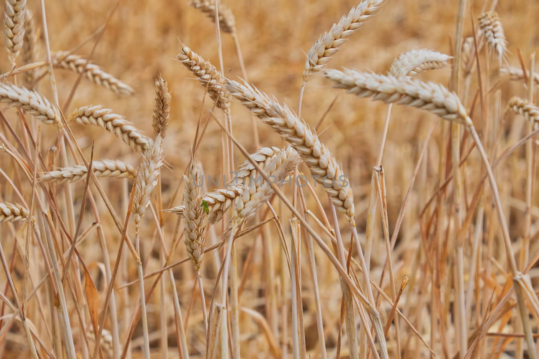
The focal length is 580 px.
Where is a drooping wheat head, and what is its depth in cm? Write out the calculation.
Location: (300, 143)
Edge pixels: (231, 80), (354, 211)
Span in pixels = √((354 − 231)² + (211 − 80)²) = 180 px
True span ≈ 9.5 cm
Depth = focal length × true span ÷ span in pixels = 580 × 9.5 ÷ 180 = 30.6 cm
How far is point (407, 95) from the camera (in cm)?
28.5
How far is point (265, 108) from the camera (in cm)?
30.5
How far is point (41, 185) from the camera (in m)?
0.383
